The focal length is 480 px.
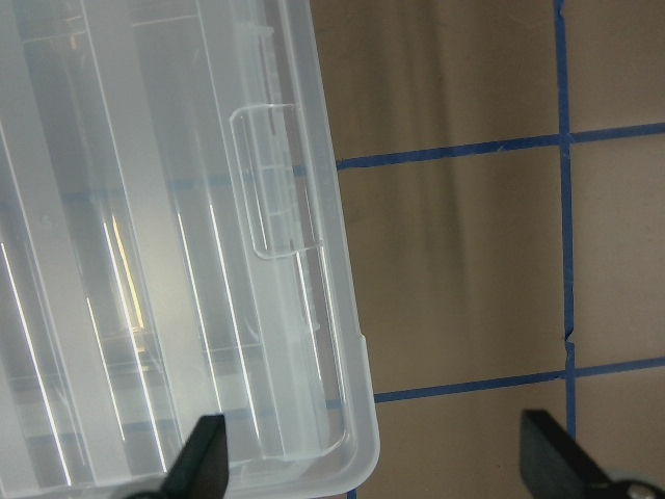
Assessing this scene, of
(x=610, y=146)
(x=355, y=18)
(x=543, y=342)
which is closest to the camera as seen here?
(x=355, y=18)

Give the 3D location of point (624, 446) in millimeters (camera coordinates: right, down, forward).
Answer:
(315, 214, 521)

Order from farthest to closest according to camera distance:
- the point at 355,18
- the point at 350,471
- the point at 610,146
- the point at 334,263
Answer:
the point at 610,146, the point at 355,18, the point at 350,471, the point at 334,263

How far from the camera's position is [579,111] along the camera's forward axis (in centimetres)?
45.3

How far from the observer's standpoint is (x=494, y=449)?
0.52m

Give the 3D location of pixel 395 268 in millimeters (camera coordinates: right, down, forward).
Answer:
(59, 19, 474)

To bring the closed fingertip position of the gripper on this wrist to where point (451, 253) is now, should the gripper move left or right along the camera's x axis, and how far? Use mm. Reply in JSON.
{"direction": "right", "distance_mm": 102}

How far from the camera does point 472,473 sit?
52.0cm

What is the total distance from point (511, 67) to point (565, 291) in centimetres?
22.5

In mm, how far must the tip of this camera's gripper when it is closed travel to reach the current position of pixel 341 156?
326

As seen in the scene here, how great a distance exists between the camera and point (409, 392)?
1.639 feet

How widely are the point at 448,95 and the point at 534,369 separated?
0.953 ft

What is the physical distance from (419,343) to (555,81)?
28.1 centimetres

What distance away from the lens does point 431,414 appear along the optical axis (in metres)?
0.51

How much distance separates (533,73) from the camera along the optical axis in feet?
1.46

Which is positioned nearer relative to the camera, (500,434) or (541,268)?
(541,268)

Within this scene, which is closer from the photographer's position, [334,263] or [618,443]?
[334,263]

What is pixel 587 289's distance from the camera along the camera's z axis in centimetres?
48.6

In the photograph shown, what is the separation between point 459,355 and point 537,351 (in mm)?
81

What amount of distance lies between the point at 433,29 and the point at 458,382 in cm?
34.3

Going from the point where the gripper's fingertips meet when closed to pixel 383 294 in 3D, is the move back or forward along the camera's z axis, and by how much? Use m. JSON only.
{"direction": "forward", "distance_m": 0.318}

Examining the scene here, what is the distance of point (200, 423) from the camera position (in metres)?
0.14

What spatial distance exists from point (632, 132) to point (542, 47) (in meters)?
0.12

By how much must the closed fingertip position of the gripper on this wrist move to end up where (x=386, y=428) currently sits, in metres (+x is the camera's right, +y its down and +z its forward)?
(0.042, 0.130, 0.346)

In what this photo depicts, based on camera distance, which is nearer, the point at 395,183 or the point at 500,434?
the point at 395,183

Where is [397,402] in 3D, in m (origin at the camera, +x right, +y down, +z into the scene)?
(0.065, 0.159, 0.501)

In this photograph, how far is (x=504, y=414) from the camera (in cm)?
50.8
